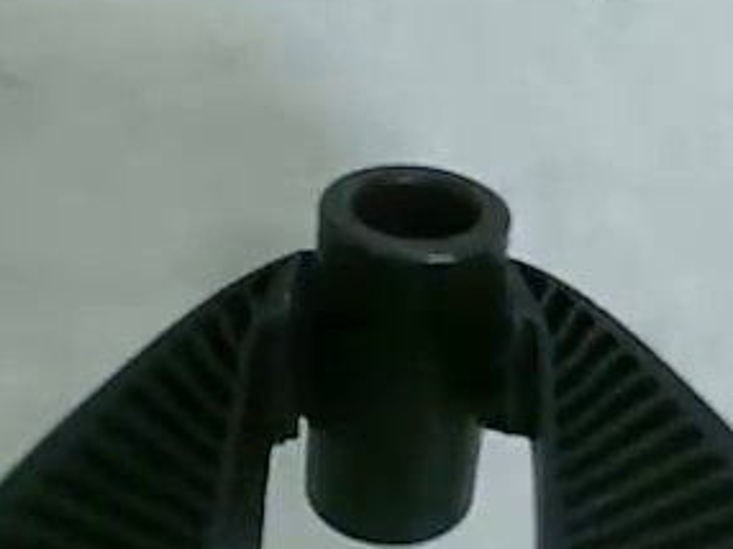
Estimate the true distance between the black sleeve near 395,396 and the spot at 37,529. Report lengths in m. Tell me briefly.
Answer: The distance is about 0.040 m.
Kindly provide the distance between the spot at 472,368 and the spot at 629,162. Report lengths in m. Tell me briefly.
Answer: approx 0.038 m
Which one's further back, the spot at 267,198 or the black sleeve near 395,396? Tell me briefly.
Answer: I think the spot at 267,198.
Farther one, the spot at 472,368 or the spot at 560,137? Tell me briefly.
Answer: The spot at 560,137 is deeper.
